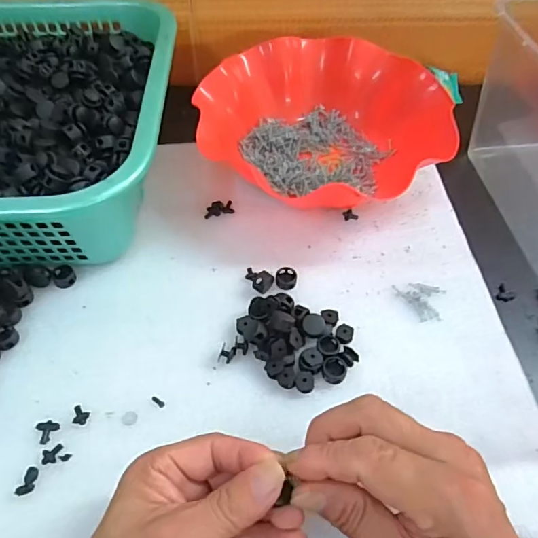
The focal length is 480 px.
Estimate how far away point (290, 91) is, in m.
0.43
